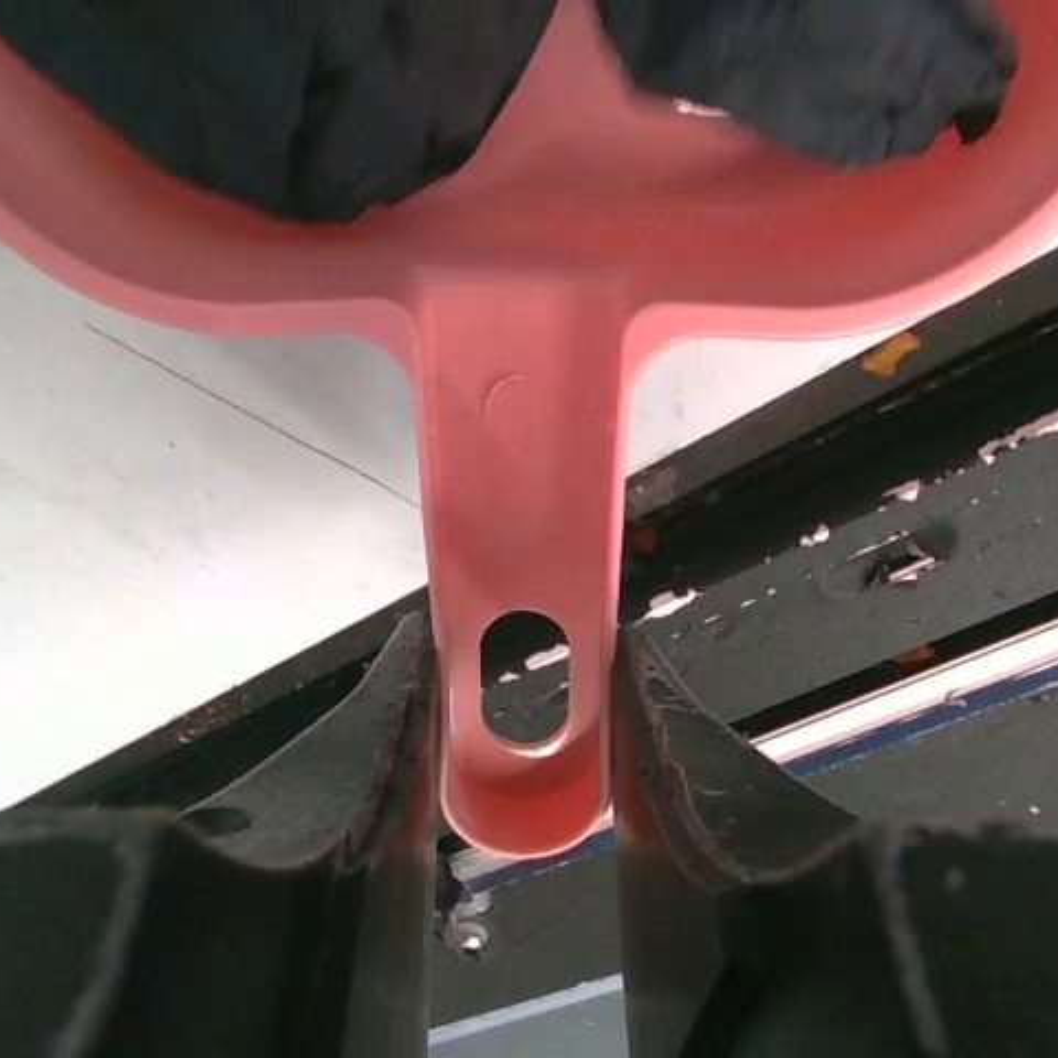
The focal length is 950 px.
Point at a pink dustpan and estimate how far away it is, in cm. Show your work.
Pixel: (525, 441)
Opposite edges: (519, 82), (519, 858)
Span in the image = 858 − 82 = 776 px
Physical span ≈ 10.4 cm
Depth = focal length × physical span ÷ span in the image = 950 × 10.4 ÷ 776 = 12.7 cm
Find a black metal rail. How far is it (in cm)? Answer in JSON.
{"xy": [1043, 441], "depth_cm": 15.9}
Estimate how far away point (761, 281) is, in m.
0.113
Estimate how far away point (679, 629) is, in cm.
18.7
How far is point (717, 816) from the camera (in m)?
0.077
